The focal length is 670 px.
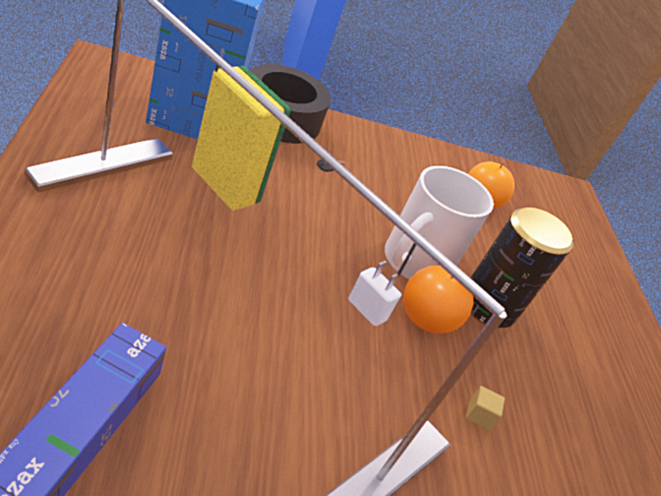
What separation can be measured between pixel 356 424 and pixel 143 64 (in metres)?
0.580

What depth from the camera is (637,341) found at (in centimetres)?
79.0

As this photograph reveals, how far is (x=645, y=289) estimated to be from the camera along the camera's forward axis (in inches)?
97.08

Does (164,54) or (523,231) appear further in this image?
(164,54)

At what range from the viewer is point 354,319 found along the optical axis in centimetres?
67.0

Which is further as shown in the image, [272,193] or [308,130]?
[308,130]

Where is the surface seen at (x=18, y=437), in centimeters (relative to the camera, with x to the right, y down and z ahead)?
(-20.8, 12.6, 43.4)

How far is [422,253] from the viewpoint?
0.716 m

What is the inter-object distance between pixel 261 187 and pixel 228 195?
2.9 cm

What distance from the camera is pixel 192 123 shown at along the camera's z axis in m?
0.791

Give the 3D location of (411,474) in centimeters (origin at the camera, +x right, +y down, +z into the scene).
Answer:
(6.6, 18.4, 54.6)

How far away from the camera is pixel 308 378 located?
598mm

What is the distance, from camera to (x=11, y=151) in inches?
27.07

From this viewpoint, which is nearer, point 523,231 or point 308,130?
point 523,231

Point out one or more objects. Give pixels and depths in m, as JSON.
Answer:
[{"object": "can", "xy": [520, 263], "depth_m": 0.666}, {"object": "mug", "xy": [440, 218], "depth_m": 0.686}, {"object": "block", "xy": [485, 407], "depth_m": 0.607}, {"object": "sponge", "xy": [238, 140], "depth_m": 0.529}]

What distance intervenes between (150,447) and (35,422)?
91 millimetres

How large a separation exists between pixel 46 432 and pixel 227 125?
0.870ft

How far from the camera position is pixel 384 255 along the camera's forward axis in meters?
0.758
